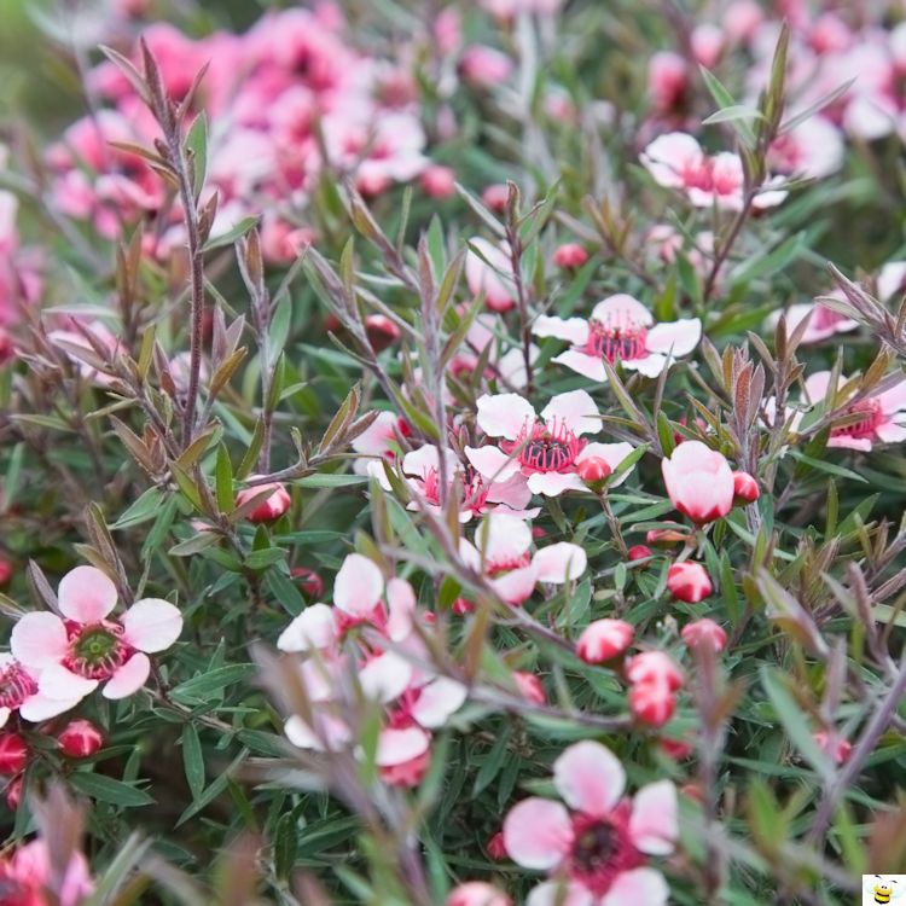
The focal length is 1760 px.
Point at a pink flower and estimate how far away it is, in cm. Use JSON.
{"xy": [91, 643], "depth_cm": 21.0}
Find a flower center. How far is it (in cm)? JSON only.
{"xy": [546, 447], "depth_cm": 21.7}
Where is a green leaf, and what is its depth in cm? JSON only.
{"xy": [109, 790], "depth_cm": 21.0}
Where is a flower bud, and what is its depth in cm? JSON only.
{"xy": [267, 503], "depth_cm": 21.7}
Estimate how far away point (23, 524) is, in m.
0.248
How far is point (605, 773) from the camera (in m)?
0.182
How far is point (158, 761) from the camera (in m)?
0.252
